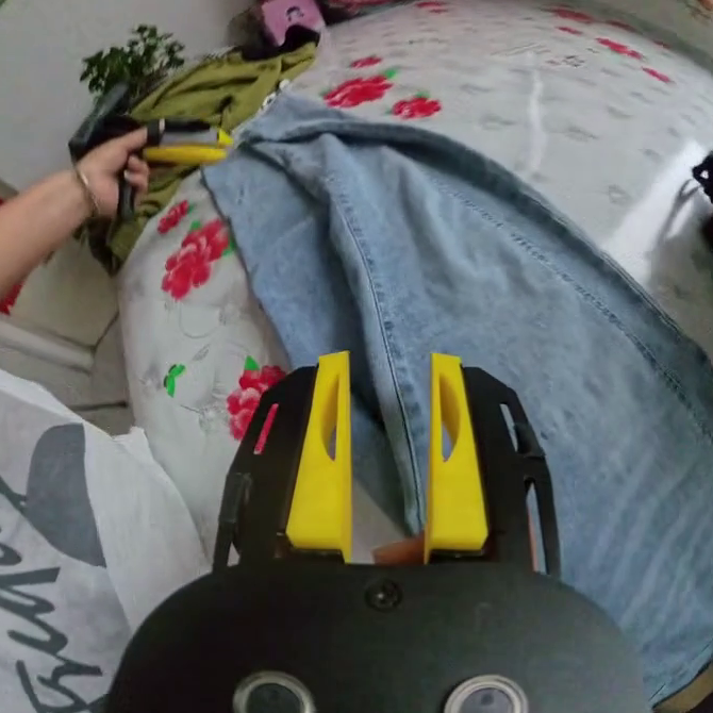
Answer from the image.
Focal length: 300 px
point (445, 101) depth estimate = 35.9 centimeters
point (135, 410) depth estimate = 33.4 centimeters
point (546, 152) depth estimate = 27.5 centimeters
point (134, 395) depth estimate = 34.4 centimeters
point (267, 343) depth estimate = 29.5 centimeters
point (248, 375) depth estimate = 29.0 centimeters
